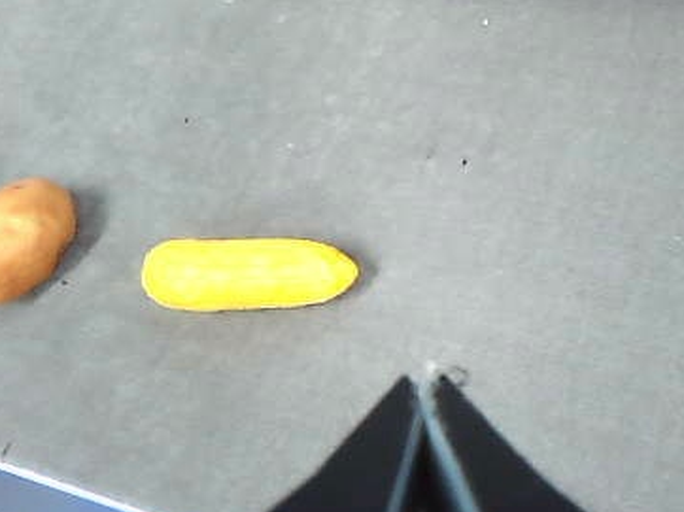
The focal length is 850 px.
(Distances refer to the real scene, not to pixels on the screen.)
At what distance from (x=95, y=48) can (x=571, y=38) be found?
0.38 metres

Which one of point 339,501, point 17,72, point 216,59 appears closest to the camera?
point 339,501

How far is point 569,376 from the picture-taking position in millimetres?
450

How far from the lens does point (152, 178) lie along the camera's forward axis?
61.2 cm

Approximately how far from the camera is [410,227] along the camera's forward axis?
0.53 meters

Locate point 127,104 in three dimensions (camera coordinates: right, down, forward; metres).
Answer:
(-0.159, -0.113, 0.654)

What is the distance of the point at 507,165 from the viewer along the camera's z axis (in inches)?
20.53

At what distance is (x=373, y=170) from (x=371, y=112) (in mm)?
48

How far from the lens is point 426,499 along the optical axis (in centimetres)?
11.6

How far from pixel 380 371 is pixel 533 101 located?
0.20m

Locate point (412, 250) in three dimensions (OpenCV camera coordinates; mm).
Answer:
(43, -3, 518)

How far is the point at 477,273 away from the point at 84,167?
30.9 centimetres

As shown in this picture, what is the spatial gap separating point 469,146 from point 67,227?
270 mm

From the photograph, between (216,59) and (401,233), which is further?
(216,59)

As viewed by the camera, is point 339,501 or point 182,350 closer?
point 339,501

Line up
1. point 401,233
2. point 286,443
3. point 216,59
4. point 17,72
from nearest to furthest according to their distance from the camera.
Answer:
1. point 286,443
2. point 401,233
3. point 216,59
4. point 17,72

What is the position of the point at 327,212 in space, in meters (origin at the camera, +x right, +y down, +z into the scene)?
(-0.009, -0.028, 0.551)

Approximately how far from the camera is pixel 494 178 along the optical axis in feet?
1.71

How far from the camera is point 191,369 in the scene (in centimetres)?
53.1

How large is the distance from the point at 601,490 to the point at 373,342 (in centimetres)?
15.2

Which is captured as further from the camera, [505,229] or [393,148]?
[393,148]

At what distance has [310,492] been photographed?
0.09 meters

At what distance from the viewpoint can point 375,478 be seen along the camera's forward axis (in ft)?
0.32
